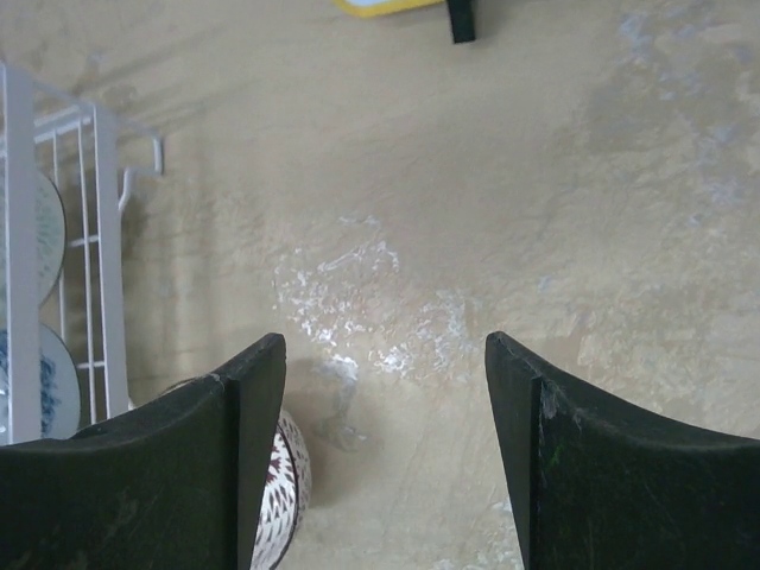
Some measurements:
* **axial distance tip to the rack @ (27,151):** 13.9 centimetres
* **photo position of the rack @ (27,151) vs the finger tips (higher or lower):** higher
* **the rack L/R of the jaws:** left
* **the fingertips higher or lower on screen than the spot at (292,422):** higher
